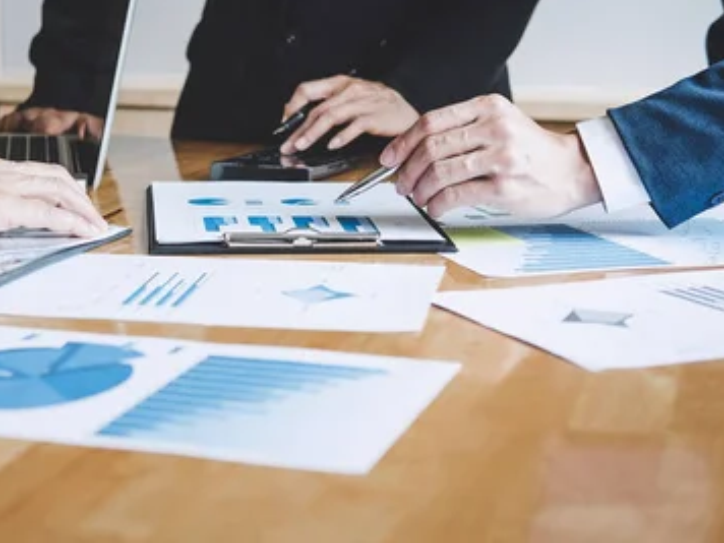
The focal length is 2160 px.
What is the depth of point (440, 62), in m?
1.76
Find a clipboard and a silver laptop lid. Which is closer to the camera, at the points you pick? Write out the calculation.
Clipboard: at (299, 238), depth ≈ 133.4 cm
Silver laptop lid: at (118, 31), depth ≈ 162.7 cm
Compare the depths: 133.4 < 162.7
Closer to the camera: clipboard
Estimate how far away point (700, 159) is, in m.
1.38
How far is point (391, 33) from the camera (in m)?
1.86
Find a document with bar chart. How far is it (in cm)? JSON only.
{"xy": [147, 393], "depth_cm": 106.7}
